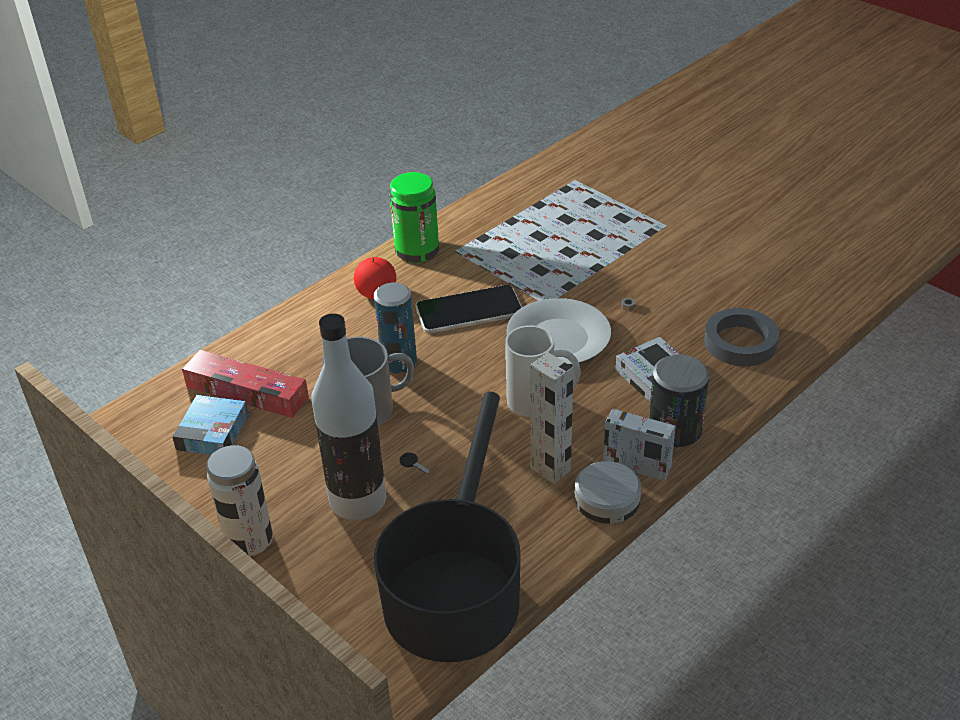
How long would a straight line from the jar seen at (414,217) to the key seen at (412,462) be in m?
Approximately 0.46 metres
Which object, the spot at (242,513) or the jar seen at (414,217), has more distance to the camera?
The jar seen at (414,217)
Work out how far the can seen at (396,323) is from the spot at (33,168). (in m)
Approximately 1.93 metres
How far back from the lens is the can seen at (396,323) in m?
Approximately 1.71 metres
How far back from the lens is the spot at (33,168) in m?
Approximately 3.24 metres
